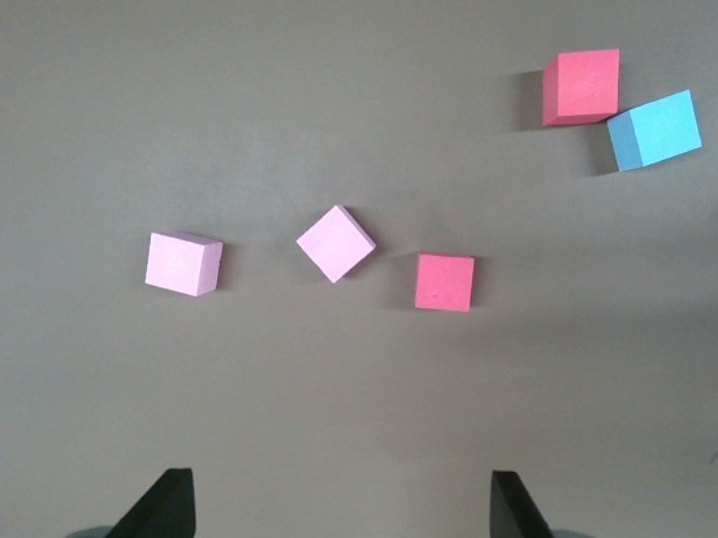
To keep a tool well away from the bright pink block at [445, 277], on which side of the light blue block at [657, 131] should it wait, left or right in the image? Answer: Right
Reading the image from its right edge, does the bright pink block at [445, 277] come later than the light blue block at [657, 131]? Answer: Yes
